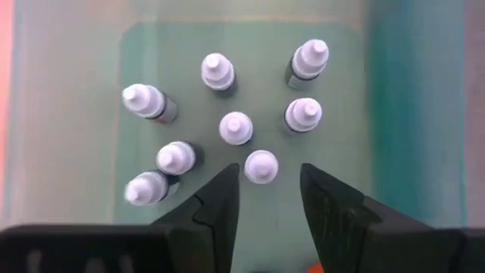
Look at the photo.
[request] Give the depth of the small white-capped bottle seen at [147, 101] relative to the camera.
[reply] 4.9 inches
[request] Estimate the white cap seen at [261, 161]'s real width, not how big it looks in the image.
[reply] 0.6 inches
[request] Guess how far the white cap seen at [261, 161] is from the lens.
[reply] 4.8 inches
